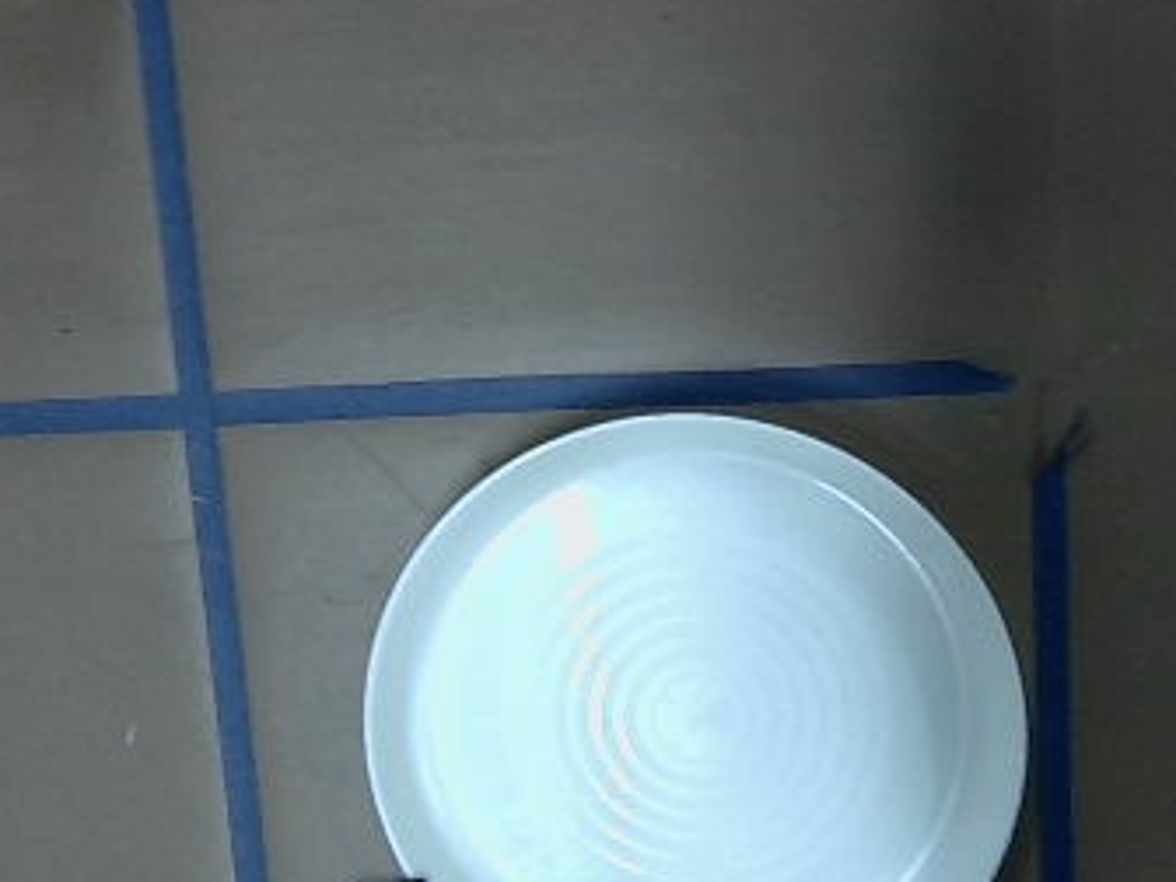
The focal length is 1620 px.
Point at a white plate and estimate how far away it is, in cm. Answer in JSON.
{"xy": [694, 701], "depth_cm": 46.0}
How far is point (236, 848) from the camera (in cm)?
47.8
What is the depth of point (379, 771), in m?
0.454
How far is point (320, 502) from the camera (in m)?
0.458
